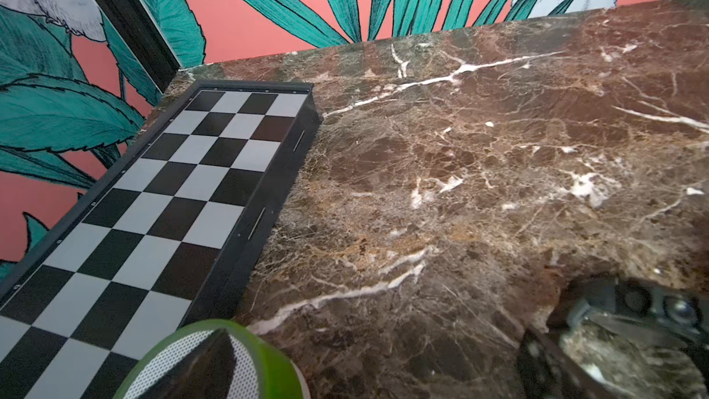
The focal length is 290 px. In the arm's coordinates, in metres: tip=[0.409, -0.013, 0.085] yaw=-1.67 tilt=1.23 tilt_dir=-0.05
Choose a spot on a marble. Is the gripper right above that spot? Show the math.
Marble: pixel (527, 155)
Spot straight below the gripper: (392, 388)
Error right in the image ≈ 0.114 m
Error up in the image ≈ 0.141 m
Image right, in the arm's axes = (cos(yaw), sin(yaw)) = (cos(-1.67), sin(-1.67)) = (-0.099, -0.995)
Image up, in the arm's axes = (-sin(yaw), cos(yaw)) = (0.995, -0.099)
Move = error right · image right + error up · image up = 0.114 · (-0.099, -0.995) + 0.141 · (0.995, -0.099) = (0.129, -0.127) m
Goal = tip + move = (0.409, -0.013) + (0.129, -0.127) = (0.538, -0.140) m
Distance to move = √(0.129² + (-0.127)²) = 0.181 m
Lined up (within 0.02 m)? 0.181 ≥ 0.02, so no
